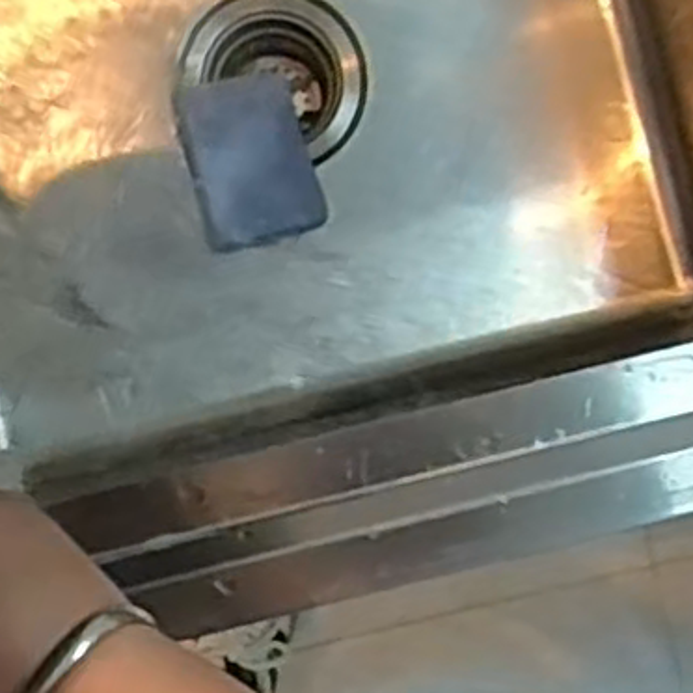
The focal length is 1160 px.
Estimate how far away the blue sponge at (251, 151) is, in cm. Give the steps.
Endpoints: (228, 78), (272, 243)
Real size: about 10.4 cm
Size in pixels = sqrt((272 - 228)^2 + (243 - 78)^2) = 171 px
Distance = focal length * real size / size in pixels = 1160 * 10.4 / 171 = 70.5 cm
